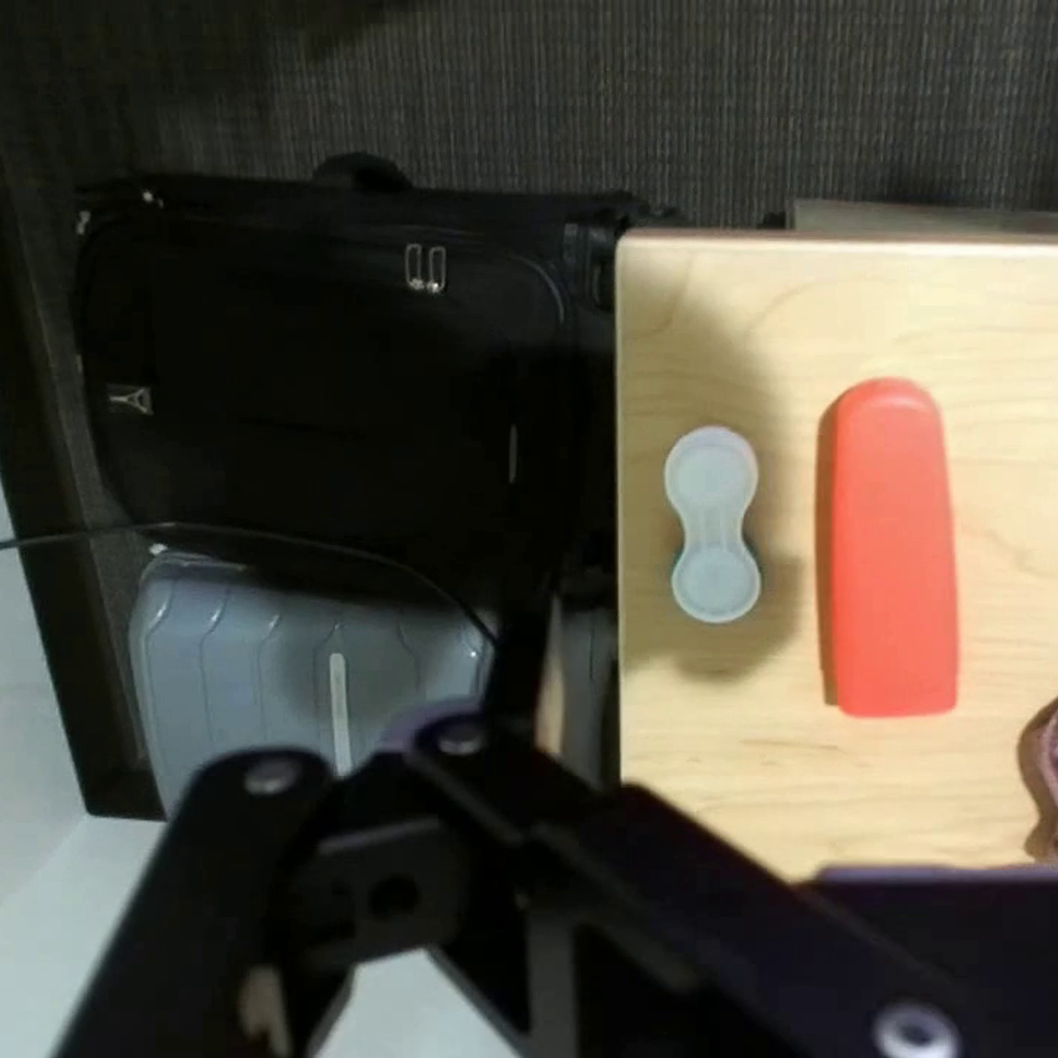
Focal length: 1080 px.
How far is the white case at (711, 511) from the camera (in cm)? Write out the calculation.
Physical span ~ 6.8 cm
Edge pixels: (710, 426), (713, 623)
Apparent span = sqrt((713 - 710)**2 + (623 - 426)**2) = 197 px
Distance = focal length * physical span / apparent span = 1080 * 6.8 / 197 = 37.3 cm
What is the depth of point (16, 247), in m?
1.158
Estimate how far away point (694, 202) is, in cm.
107.8
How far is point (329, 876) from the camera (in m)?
0.105
